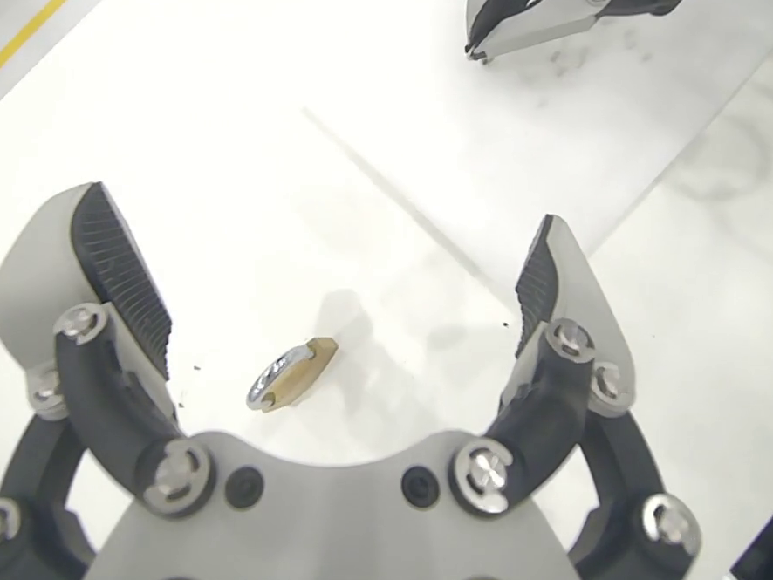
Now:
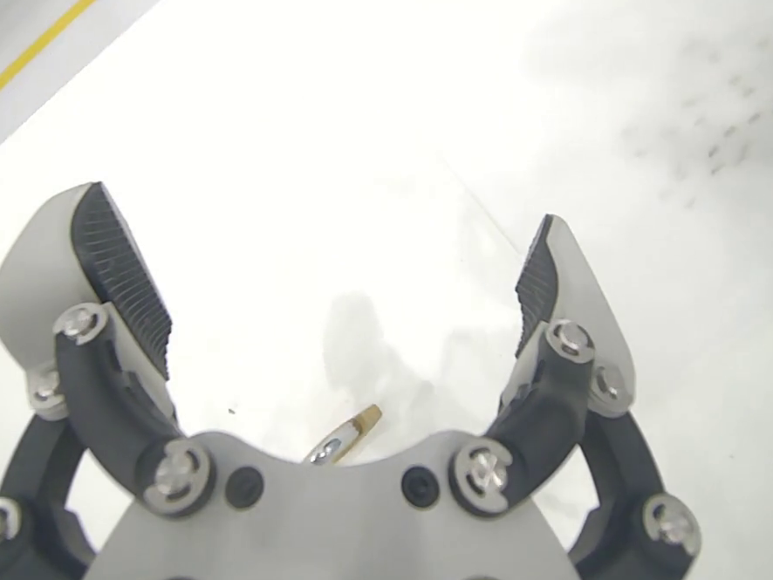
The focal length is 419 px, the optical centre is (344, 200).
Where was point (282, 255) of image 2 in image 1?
[230, 217]
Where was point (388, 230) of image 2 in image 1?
[325, 182]
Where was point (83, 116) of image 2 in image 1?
[29, 117]
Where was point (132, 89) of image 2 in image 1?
[76, 87]
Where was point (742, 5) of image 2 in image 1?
out of view
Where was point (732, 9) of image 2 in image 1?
out of view
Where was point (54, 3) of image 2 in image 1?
out of view
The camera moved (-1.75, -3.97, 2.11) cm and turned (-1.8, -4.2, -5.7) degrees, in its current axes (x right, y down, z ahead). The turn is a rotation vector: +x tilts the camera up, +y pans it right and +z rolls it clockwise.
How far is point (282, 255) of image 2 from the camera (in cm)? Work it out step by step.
Same point in image 1: (230, 217)
Lens distortion: small
With the camera's turn undone = (230, 217) rotated by (1.8, 4.2, 5.7) degrees = (262, 194)
Disparity in y = 194 − 255 = -61 px
Pixels from centre = 194 − 200 = -6 px
Depth = (focal length × move down − pixels from centre × move ahead) ÷ disparity = (419 × (-3.97) − (-6) × 2.11) ÷ (-61) = (-1663.43 − (-12.66)) ÷ (-61) = -1650.77 ÷ (-61) = 27.1 cm
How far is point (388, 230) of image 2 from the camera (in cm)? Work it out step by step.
Same point in image 1: (325, 182)
Lens distortion: small
With the camera's turn undone = (325, 182) rotated by (1.8, 4.2, 5.7) degrees = (358, 169)
Disparity in y = 169 − 230 = -61 px
Pixels from centre = 169 − 200 = -31 px
Depth = (focal length × move down − pixels from centre × move ahead) ÷ disparity = (419 × (-3.97) − (-31) × 2.11) ÷ (-61) = (-1663.43 − (-65.41)) ÷ (-61) = -1598.02 ÷ (-61) = 26.2 cm
